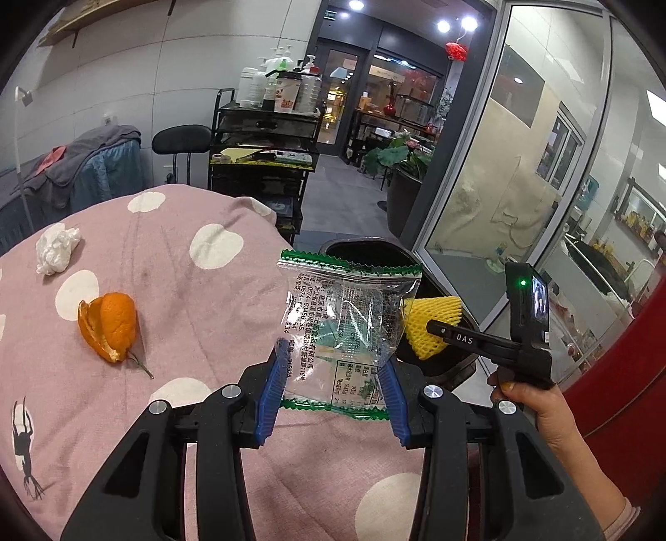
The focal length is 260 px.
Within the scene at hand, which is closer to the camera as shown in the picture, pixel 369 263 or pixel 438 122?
pixel 369 263

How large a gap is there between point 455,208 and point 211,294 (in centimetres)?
174.1

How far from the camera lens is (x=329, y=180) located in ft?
10.06

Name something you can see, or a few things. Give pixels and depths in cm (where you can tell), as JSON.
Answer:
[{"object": "black wire cart", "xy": [258, 166]}, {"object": "potted plant", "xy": [403, 166], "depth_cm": 202.5}, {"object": "glass wall", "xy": [520, 166]}, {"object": "pink dotted cover", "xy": [175, 299], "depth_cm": 23.0}, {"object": "clear plastic wrapper", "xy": [345, 316]}, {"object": "orange peel", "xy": [110, 326]}]

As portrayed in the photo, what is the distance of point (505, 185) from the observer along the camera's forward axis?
5.072 ft

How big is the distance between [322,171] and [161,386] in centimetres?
350.6

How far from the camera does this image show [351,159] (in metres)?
3.94

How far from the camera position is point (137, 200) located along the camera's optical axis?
29.8cm

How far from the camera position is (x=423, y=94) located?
355.7 centimetres

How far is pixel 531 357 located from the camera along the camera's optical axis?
0.16 m

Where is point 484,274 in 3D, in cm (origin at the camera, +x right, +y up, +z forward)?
(118.2, 3.4, 177.3)

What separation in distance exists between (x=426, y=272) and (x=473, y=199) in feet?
4.91

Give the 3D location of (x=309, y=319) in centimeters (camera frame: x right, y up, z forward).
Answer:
(-1.0, -1.6, 10.1)

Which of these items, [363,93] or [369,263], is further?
[363,93]

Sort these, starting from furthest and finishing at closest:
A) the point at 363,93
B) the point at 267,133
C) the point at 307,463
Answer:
1. the point at 363,93
2. the point at 267,133
3. the point at 307,463

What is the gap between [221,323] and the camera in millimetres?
225

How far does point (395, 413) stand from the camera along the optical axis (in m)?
0.07

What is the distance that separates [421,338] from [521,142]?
1.95m
